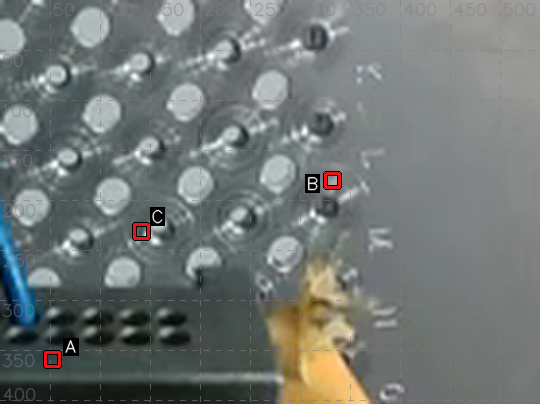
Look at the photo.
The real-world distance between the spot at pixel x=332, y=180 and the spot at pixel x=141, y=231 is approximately 4.7cm.
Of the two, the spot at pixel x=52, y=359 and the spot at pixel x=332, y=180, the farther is the spot at pixel x=332, y=180.
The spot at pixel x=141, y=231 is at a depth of 28.1cm.
